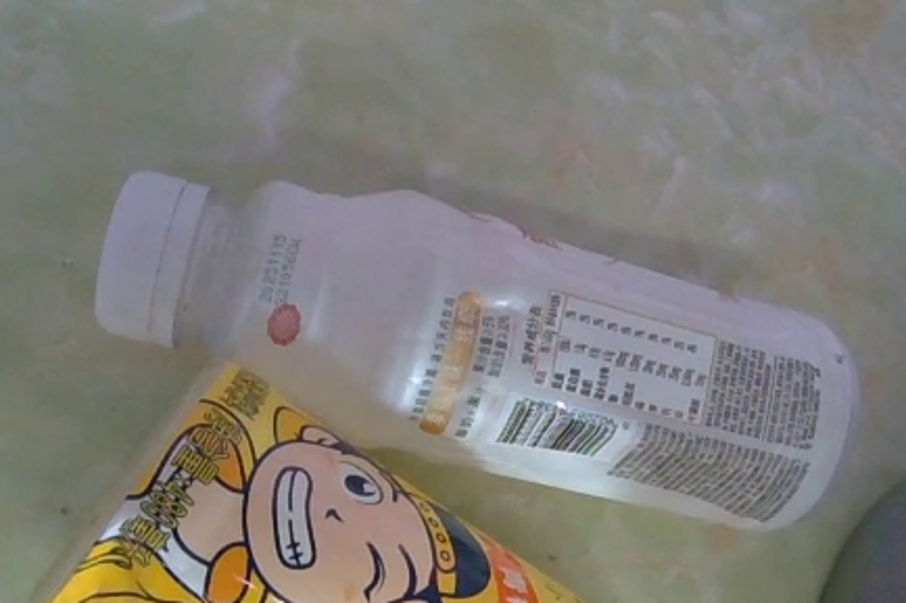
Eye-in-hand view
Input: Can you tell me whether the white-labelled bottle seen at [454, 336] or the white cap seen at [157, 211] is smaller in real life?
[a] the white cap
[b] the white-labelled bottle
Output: a
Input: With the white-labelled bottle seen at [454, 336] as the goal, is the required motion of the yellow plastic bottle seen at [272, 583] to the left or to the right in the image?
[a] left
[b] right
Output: b
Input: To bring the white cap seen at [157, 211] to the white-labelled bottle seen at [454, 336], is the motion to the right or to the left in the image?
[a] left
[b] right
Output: b
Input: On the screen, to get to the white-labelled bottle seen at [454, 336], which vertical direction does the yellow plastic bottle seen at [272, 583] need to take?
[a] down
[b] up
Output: b
